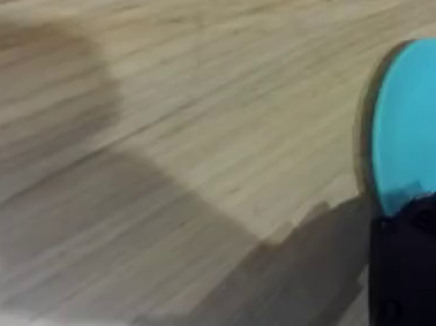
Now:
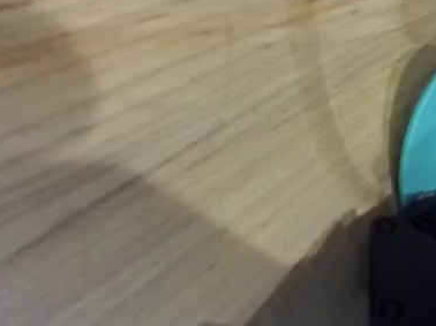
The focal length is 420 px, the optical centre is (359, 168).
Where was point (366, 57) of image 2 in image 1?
[341, 41]
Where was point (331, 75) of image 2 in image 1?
[303, 58]
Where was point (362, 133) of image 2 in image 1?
[338, 112]
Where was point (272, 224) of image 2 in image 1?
[243, 190]
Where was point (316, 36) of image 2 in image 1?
[287, 22]
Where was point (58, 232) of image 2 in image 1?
[44, 185]
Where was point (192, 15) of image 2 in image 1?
[162, 5]
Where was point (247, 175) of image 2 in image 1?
[217, 146]
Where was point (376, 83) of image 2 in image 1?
[353, 66]
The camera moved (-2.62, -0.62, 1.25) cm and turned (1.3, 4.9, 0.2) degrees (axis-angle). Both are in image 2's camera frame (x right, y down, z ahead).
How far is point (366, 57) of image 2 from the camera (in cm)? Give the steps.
In image 1: (341, 41)
Lens distortion: small
With the camera's turn undone = (341, 41) rotated by (-1.3, -4.9, -0.2) degrees = (305, 51)
Shift in x = 305 - 366 = -61 px
Pixels from centre = 305 - 359 = -54 px
Depth = (focal length · move right - pixels from centre · move ahead) / shift = (420 · (-2.62) - (-54) · 1.25) / (-61) = (-1100.4 - (-67.5)) / (-61) = -1032.9 / (-61) = 16.9 cm
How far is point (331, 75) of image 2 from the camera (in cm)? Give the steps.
In image 1: (303, 58)
Lens distortion: small
With the camera's turn undone = (303, 58) rotated by (-1.3, -4.9, -0.2) degrees = (266, 67)
Shift in x = 266 - 331 = -65 px
Pixels from centre = 266 - 359 = -93 px
Depth = (focal length · move right - pixels from centre · move ahead) / shift = (420 · (-2.62) - (-93) · 1.25) / (-65) = (-1100.4 - (-116.25)) / (-65) = -984.15 / (-65) = 15.1 cm
